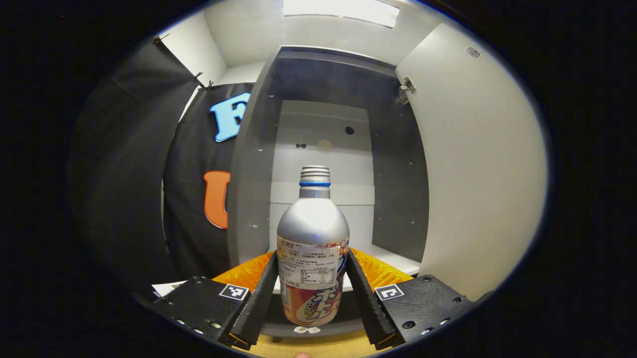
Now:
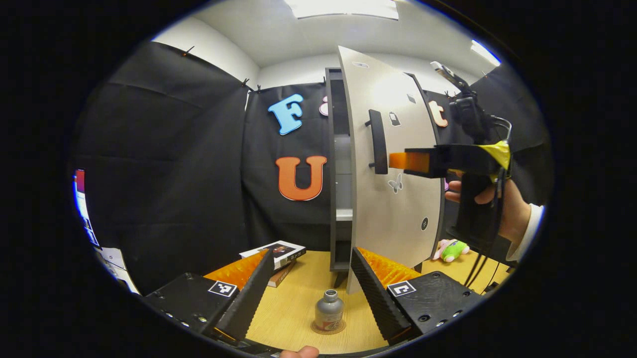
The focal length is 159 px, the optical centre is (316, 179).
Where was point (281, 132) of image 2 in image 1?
[218, 138]
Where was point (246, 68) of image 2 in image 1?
[210, 64]
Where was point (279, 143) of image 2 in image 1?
[212, 153]
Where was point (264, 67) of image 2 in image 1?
[232, 67]
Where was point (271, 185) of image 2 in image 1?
[195, 205]
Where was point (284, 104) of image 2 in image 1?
[229, 104]
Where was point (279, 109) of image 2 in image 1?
[222, 110]
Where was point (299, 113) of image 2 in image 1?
[242, 116]
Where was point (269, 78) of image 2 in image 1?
[230, 77]
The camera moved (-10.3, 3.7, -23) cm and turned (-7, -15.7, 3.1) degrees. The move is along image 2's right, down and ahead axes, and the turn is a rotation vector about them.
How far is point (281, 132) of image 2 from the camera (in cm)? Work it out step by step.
In image 1: (218, 138)
Lens distortion: too large to triangulate
Depth by eye ≈ 100.3 cm
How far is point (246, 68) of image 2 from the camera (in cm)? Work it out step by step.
In image 1: (210, 64)
Lens distortion: too large to triangulate
Depth by eye ≈ 120.0 cm
